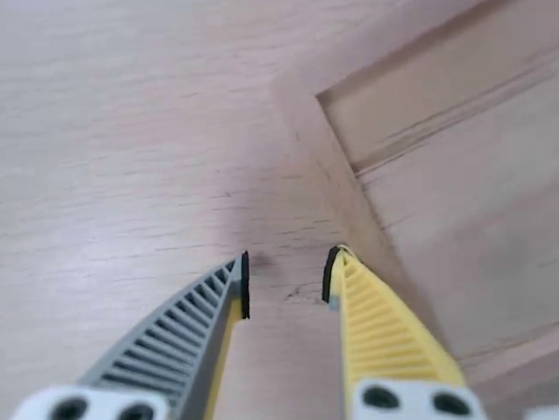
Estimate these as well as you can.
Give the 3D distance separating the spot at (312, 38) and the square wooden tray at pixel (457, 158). 5.2 cm
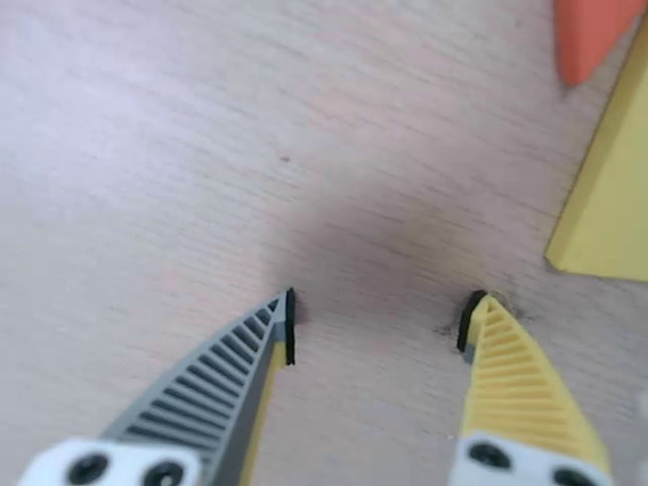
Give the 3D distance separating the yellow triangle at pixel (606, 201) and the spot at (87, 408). 14.1 cm
